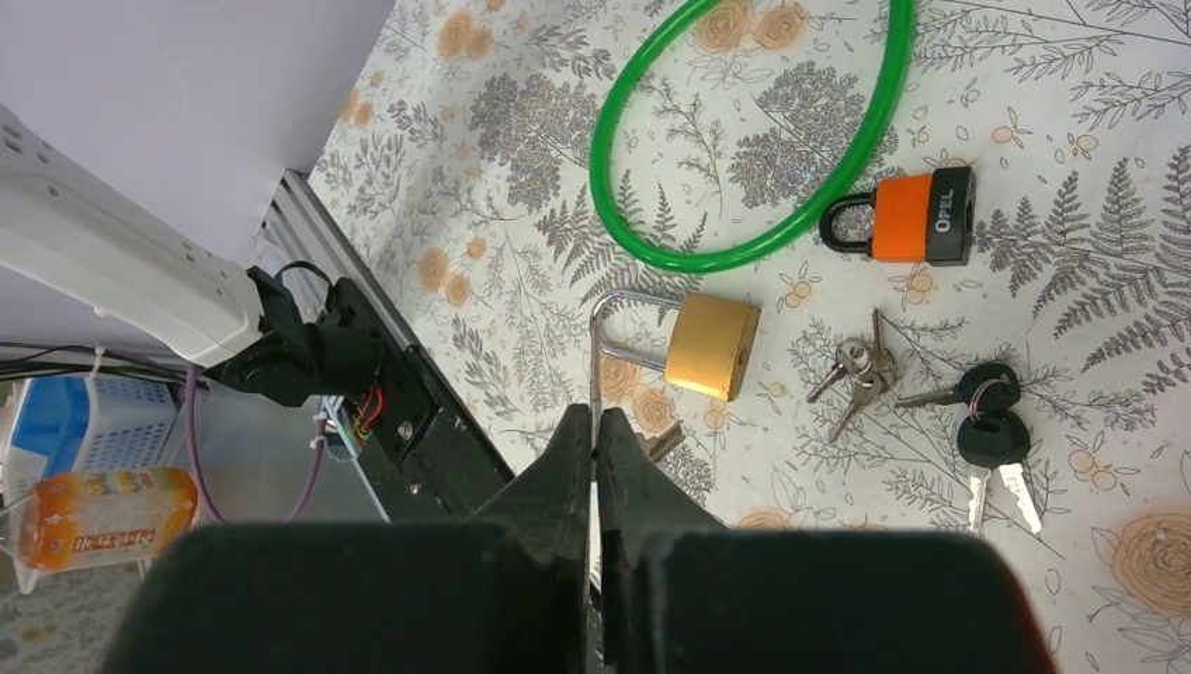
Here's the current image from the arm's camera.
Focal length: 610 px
Which side of the silver key @ (1010, 471), right or left in the camera view, faces away from the brass padlock @ (705, 364)? right
To push the silver key @ (1010, 471) toward the brass padlock @ (705, 364), which side of the silver key @ (1010, 471) does my hand go on, left or right, from the camera's view? right
If a spotlight crossed the photo starting at the right edge, would it light the orange padlock @ (920, 204) after or before lighting the centre? before
In a y-up frame laid over the photo, is the y component of the offset vector from the silver key @ (1010, 471) toward the brass padlock @ (705, 364) negative or positive? positive
Where would you grab the orange padlock @ (920, 204), its left or right side, to pull it in toward the middle of the image? left
